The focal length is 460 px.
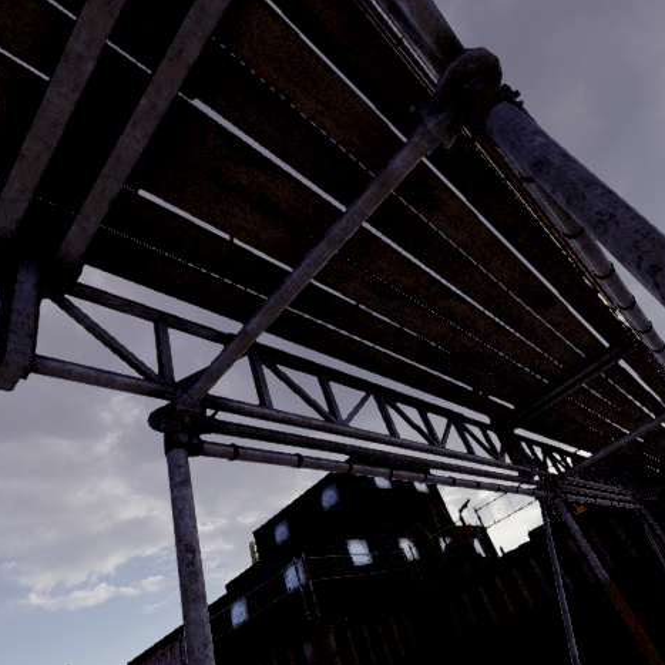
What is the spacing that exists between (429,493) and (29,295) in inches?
711

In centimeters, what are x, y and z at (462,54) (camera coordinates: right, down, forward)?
(31, -65, 113)

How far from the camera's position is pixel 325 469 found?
2.22 meters

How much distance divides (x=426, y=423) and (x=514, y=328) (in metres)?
0.92

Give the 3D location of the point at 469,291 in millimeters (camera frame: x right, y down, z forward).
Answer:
(821, -236, 2703)

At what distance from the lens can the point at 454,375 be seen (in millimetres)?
3375

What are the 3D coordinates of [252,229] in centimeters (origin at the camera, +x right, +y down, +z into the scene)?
(-33, -42, 200)

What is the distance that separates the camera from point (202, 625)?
1302 millimetres

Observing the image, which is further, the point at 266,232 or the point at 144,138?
the point at 266,232

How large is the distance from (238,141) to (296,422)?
122 cm

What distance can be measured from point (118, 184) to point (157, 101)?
1.02ft

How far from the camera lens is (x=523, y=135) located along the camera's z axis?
985mm

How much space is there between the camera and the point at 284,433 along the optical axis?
216 cm

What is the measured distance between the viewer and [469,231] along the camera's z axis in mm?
2324

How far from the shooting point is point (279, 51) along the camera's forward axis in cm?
153

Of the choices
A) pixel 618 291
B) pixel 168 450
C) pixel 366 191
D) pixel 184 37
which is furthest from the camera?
pixel 618 291

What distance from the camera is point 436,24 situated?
44.0 inches

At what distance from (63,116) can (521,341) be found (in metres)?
2.95

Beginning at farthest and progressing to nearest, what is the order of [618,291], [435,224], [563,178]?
[435,224]
[618,291]
[563,178]

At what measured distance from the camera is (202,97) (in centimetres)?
160

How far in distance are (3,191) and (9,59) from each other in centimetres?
38

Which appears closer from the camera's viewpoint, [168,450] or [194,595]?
[194,595]

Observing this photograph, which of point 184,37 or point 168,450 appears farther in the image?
point 168,450
